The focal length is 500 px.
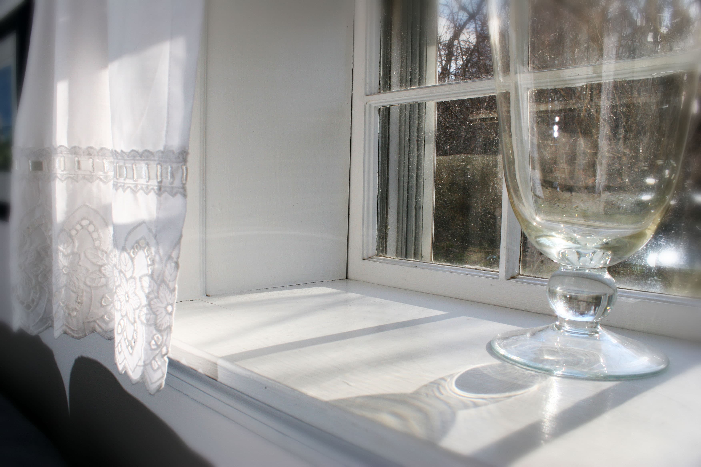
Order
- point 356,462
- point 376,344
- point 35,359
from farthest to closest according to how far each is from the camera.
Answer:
point 35,359 → point 376,344 → point 356,462

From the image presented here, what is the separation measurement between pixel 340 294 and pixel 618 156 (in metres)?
0.58

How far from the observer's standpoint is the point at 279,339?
2.15 ft

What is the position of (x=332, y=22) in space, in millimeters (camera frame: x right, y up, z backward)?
(-37, 438, -1037)

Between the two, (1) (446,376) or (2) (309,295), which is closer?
(1) (446,376)

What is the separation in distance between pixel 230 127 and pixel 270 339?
42 centimetres

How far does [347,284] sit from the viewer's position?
104cm

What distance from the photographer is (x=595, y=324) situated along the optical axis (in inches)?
20.9

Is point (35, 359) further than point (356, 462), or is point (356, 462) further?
point (35, 359)

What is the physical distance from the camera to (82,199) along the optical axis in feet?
2.56

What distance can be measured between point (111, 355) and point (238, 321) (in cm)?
31

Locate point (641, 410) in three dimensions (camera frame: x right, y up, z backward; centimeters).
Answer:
(25, -15, -43)

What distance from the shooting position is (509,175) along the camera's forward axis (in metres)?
0.54

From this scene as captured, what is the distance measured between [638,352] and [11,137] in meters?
1.39

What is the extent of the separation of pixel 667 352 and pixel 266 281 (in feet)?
2.18

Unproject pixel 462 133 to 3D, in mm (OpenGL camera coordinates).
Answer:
(209, 186, -933)

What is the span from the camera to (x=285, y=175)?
38.6 inches

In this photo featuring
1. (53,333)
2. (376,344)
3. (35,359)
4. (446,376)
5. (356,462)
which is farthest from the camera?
(35,359)

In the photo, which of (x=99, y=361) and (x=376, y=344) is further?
(x=99, y=361)

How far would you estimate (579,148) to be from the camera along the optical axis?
18.7 inches

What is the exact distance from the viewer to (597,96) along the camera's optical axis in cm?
47

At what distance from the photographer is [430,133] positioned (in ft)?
3.22

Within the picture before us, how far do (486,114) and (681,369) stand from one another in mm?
519
